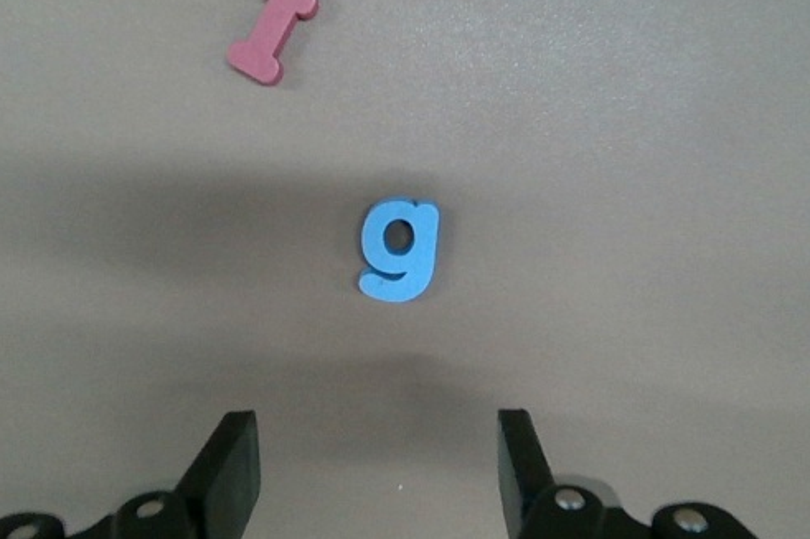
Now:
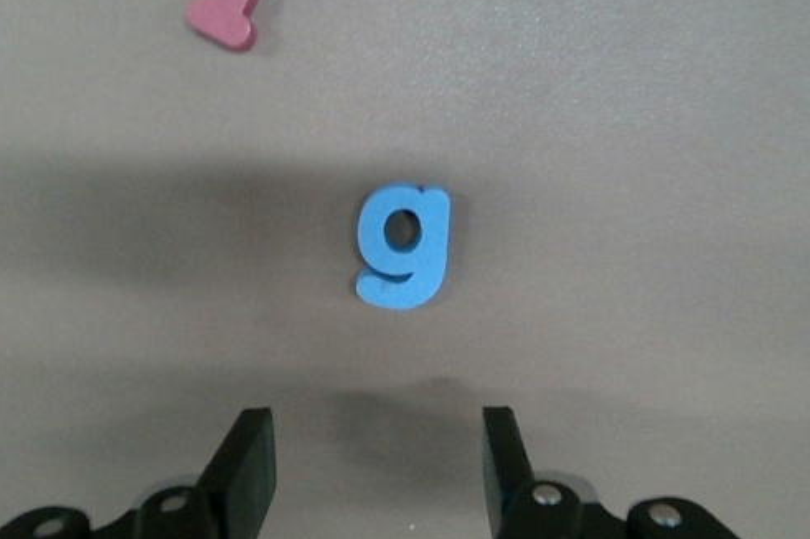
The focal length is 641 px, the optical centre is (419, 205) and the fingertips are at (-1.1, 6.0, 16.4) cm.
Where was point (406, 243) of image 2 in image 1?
[402, 247]
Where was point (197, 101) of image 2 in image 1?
[232, 125]
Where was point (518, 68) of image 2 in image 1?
[499, 104]
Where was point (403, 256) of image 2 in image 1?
[398, 258]
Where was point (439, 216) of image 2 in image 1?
[429, 226]
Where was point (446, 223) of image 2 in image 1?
[435, 231]
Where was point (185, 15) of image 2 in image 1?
[225, 55]
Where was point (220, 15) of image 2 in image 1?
[254, 56]
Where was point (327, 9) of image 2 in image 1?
[342, 52]
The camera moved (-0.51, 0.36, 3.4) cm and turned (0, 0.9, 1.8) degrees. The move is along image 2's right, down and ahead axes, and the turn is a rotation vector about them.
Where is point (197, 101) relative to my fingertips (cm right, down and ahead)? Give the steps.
In image 1: (232, 125)
Lens distortion: small
With the camera's turn undone = (232, 125) rotated by (0, -0.9, -1.8) degrees = (219, 131)
Disparity in y = 131 - 101 = 30 px
Pixels from centre = 131 - 205 = -74 px
Depth = (focal length × move down - pixels from centre × move ahead) / disparity = (641 × 0.36 - (-74) × 3.4) / 30 = (230.76 - (-251.6)) / 30 = 482.36 / 30 = 16.1 cm
Right of the camera = (x - centre x) × depth / focal length = (197 - 419) × 16.1 / 641 = -5.6 cm
Down from the camera = (y - centre y) × depth / focal length = (101 - 205) × 16.1 / 641 = -2.6 cm
Offset = (right, down, depth) - fingertips = (-5.6, -2.6, 16.1) - (-1.1, 6.0, 16.4) = (-4.5, -8.6, -0.3) cm
Would closing now pinch that exact spot? no
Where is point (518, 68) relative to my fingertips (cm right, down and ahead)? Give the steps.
In image 1: (499, 104)
Lens distortion: small
With the camera's turn undone = (499, 104) rotated by (0, -0.9, -1.8) degrees = (486, 102)
Disparity in y = 102 - 68 = 34 px
Pixels from centre = 102 - 205 = -103 px
Depth = (focal length × move down - pixels from centre × move ahead) / disparity = (641 × 0.36 - (-103) × 3.4) / 34 = (230.76 - (-350.2)) / 34 = 580.96 / 34 = 17.1 cm
Right of the camera = (x - centre x) × depth / focal length = (518 - 419) × 17.1 / 641 = 2.6 cm
Down from the camera = (y - centre y) × depth / focal length = (68 - 205) × 17.1 / 641 = -3.7 cm
Offset = (right, down, depth) - fingertips = (2.6, -3.7, 17.1) - (-1.1, 6.0, 16.4) = (3.7, -9.7, 0.7) cm
Would closing now pinch that exact spot? no
